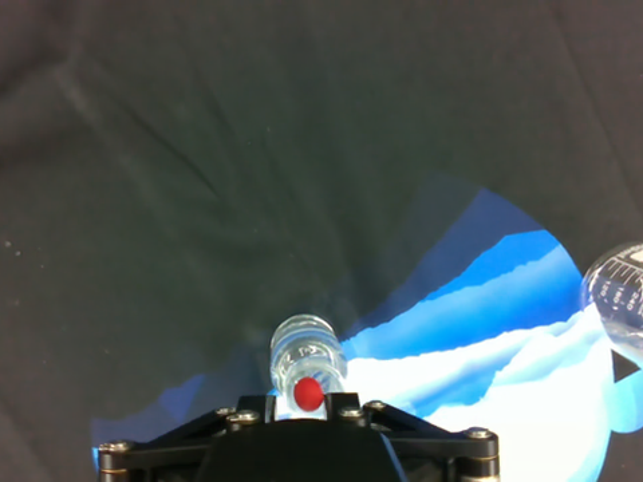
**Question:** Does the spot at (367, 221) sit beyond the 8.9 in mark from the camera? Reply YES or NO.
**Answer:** YES

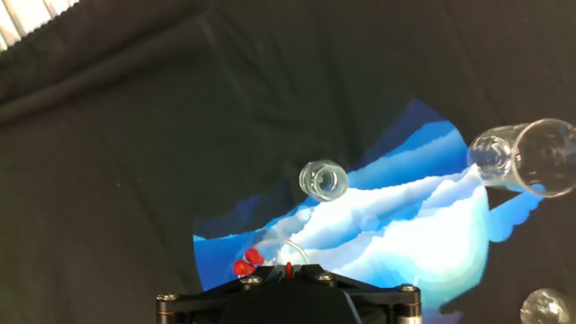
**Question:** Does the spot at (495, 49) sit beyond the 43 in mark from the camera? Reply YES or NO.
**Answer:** NO

